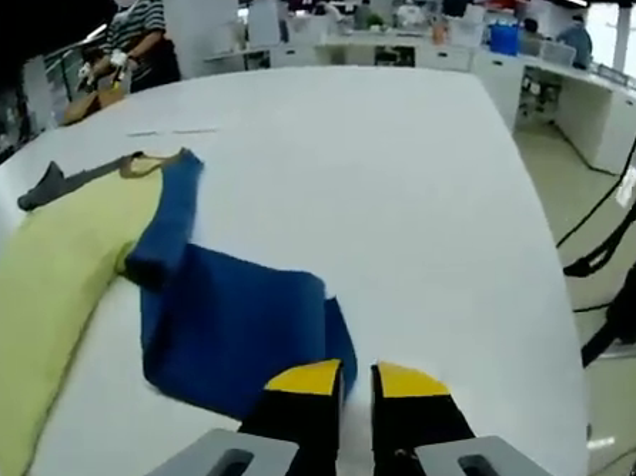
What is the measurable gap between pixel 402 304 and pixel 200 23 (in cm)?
334.7

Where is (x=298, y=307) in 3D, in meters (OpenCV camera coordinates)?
(-0.011, 0.038, 0.162)

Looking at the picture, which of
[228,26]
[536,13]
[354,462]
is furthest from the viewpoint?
[536,13]

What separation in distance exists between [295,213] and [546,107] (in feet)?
11.294

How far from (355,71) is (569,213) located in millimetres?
1494

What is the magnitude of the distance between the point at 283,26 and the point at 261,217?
2.528 meters

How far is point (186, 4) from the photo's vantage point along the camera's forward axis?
2116 millimetres

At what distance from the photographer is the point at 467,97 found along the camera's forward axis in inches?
20.15

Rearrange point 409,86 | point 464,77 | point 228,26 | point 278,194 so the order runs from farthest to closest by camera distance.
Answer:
point 228,26 > point 464,77 > point 409,86 > point 278,194

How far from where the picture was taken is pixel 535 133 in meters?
2.069

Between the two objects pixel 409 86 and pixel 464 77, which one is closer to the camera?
pixel 409 86

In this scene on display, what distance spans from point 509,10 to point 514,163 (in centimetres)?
508.1

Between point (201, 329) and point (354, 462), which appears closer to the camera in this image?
point (354, 462)

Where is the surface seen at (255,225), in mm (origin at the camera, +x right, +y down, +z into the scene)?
(-52, -10, 249)

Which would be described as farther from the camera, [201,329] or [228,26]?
[228,26]

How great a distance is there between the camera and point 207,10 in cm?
234.6

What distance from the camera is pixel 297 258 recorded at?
8.43 inches

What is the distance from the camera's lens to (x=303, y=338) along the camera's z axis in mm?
147

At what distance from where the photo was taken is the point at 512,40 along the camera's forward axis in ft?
4.854

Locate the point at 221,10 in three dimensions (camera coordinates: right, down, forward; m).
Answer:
(-1.142, -2.456, 2.500)

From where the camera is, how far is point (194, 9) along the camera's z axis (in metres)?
2.219

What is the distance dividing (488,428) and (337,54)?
287.5cm

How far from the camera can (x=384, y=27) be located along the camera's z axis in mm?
3953
